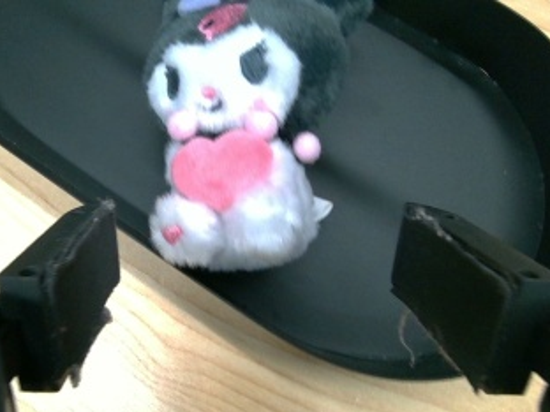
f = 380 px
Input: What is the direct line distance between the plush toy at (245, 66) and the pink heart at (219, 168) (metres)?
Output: I'd say 0.033 metres.
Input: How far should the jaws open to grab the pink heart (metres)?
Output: About 0.029 metres across.
